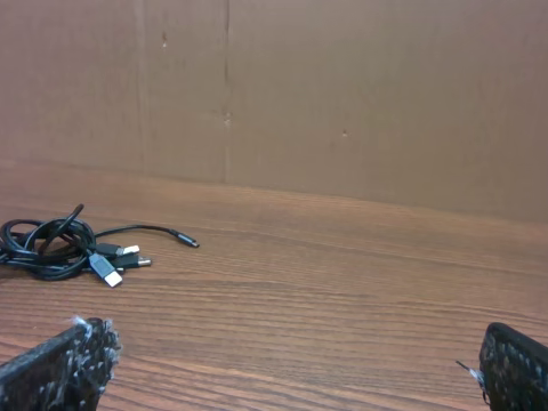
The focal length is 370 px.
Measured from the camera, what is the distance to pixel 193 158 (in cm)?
65.0

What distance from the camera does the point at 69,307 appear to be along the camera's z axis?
0.365 m

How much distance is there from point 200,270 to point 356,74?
36.2cm

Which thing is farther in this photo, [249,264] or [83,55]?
[83,55]

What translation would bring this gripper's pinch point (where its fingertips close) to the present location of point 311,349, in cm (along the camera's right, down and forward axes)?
(2.6, 9.4, 23.3)

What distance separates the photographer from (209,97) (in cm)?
60.3

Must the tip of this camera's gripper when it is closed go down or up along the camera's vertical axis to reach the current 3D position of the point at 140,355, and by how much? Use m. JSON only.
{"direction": "down", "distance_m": 0.091}

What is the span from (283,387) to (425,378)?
0.120m

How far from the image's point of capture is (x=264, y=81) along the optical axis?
1.897ft

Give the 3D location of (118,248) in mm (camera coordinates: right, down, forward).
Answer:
(-173, 48, 428)

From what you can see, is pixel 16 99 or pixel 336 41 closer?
pixel 336 41

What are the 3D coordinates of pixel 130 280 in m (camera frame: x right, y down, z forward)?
(-0.151, 0.079, 0.406)

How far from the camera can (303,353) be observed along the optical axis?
12.74 inches

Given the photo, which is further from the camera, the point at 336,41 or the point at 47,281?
the point at 336,41

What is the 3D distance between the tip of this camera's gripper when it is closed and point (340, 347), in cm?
26.0

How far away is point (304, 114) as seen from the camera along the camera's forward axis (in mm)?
588

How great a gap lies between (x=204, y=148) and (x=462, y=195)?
44.2 cm

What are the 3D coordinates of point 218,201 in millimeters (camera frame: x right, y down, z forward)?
(-85, -6, 592)

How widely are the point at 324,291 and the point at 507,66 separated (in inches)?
16.65

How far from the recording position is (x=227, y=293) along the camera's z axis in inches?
15.41

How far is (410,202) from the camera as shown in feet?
2.024

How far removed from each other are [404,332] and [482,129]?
0.370 metres

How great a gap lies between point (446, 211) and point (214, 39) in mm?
463

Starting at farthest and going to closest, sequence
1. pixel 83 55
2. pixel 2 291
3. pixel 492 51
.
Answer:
pixel 83 55
pixel 492 51
pixel 2 291

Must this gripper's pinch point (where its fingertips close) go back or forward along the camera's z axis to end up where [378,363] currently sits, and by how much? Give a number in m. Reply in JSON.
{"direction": "forward", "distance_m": 0.220}

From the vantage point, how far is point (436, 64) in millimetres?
524

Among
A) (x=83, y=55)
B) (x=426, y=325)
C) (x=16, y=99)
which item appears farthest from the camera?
(x=16, y=99)
